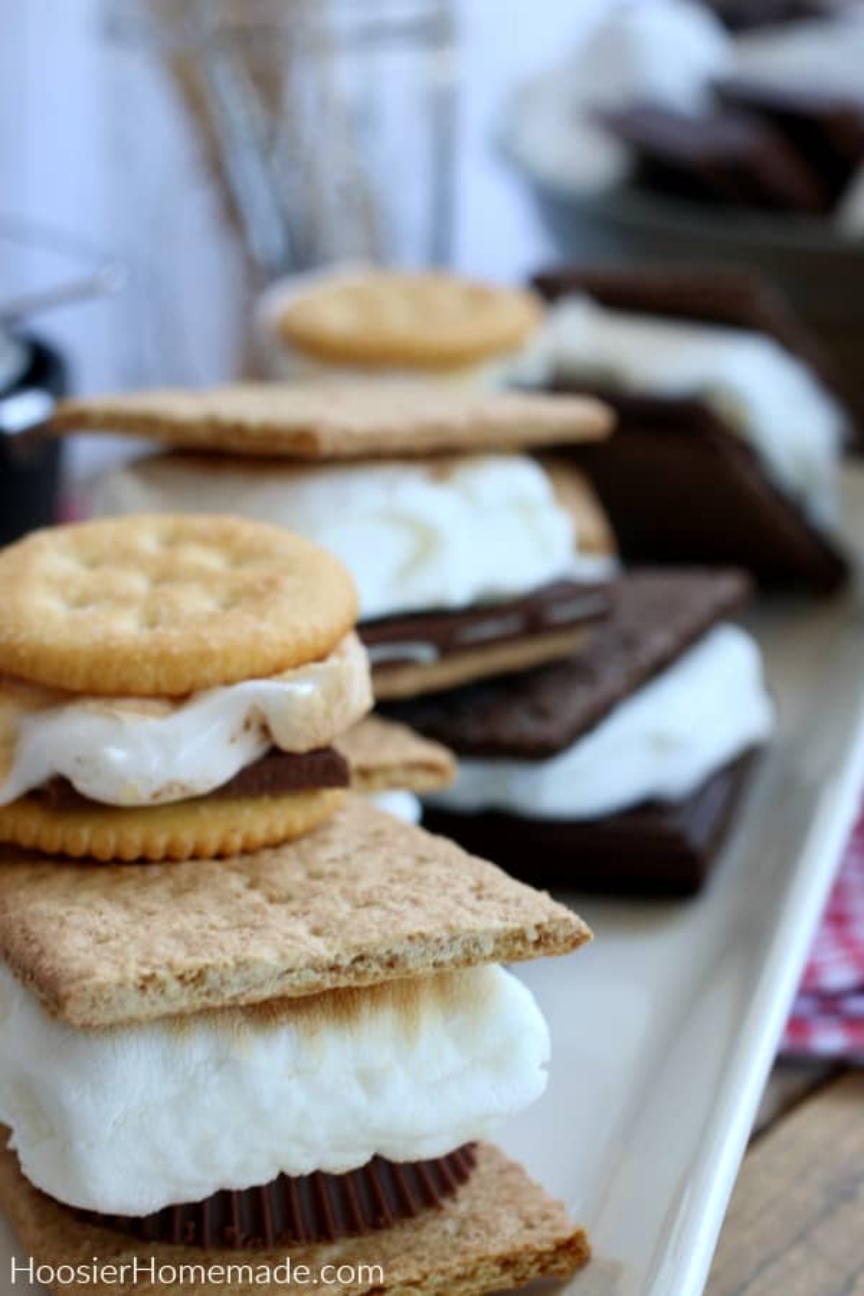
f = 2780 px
viewer distance to the graham cracker at (339, 421)	39.1 cm
direct distance the round butter cracker at (409, 320)–the graham cracker at (339, 421)	9.6 cm
closest to lens, the round butter cracker at (409, 320) or the toasted marshmallow at (386, 520)	The toasted marshmallow
nearer to lens (point (582, 85) / point (653, 431))	Point (653, 431)
point (218, 33) depth estimate	54.1 cm
